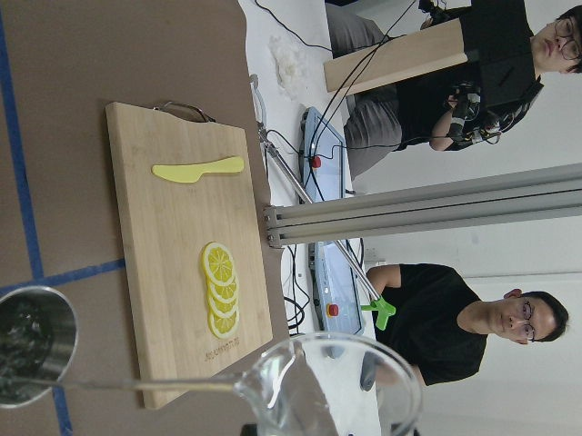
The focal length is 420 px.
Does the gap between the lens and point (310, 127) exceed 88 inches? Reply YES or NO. NO
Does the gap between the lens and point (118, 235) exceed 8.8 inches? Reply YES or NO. YES
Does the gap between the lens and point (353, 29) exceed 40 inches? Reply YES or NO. YES
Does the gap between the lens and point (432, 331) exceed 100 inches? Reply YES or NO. NO
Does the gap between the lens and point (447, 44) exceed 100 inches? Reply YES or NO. NO
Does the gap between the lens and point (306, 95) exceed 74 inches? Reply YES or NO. NO
